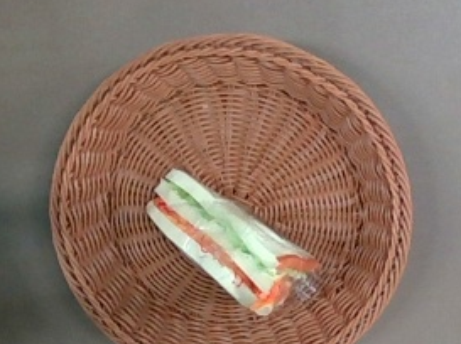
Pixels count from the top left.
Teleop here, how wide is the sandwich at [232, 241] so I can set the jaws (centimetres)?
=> 5.7 centimetres wide.
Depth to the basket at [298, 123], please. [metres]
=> 0.546 metres from the camera.
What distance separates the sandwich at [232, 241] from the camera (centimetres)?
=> Roughly 49.0 centimetres from the viewpoint.
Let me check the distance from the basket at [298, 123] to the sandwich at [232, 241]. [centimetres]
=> Around 12.4 centimetres, point to point.
